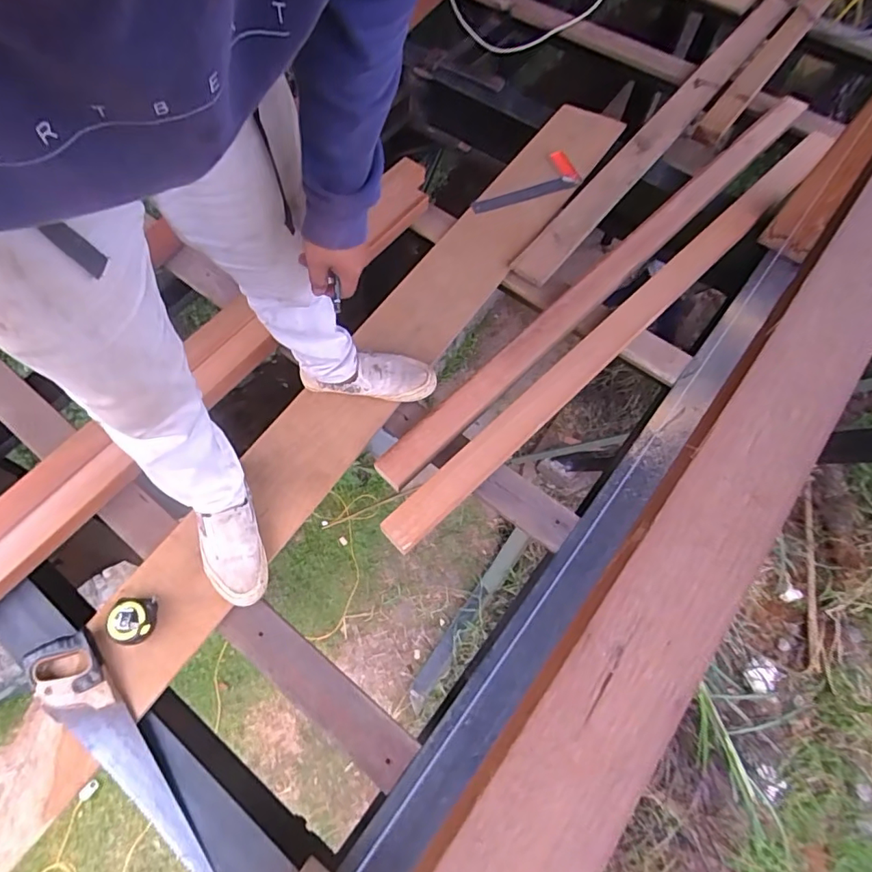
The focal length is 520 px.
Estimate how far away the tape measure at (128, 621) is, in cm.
90.2
